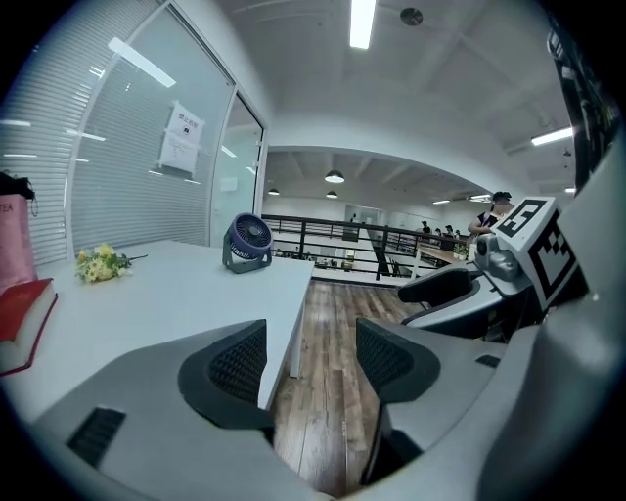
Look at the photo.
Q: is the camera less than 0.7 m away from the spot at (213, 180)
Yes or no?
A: no
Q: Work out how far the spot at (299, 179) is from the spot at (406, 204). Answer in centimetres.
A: 279.1 cm
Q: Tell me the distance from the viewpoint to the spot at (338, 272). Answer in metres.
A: 2.708 m
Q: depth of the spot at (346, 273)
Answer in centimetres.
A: 268.3 cm
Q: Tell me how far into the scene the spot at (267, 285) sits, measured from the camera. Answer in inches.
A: 15.5 in
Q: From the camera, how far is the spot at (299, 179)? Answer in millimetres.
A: 3466 mm
